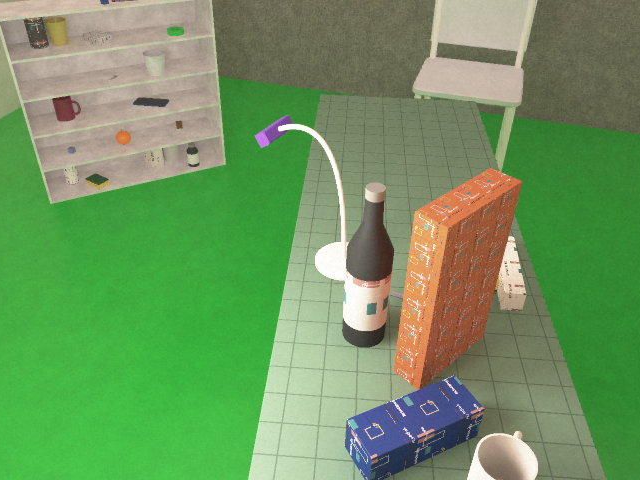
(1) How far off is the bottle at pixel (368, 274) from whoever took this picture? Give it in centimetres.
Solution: 92.9 cm
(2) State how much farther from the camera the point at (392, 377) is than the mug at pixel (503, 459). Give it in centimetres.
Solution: 17.1 cm
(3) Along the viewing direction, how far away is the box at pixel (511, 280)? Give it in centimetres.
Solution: 111.4 cm
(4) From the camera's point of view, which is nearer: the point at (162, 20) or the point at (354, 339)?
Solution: The point at (354, 339)
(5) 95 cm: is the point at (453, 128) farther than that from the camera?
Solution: Yes
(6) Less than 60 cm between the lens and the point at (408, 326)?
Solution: No
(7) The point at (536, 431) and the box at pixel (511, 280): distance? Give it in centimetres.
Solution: 30.8 cm
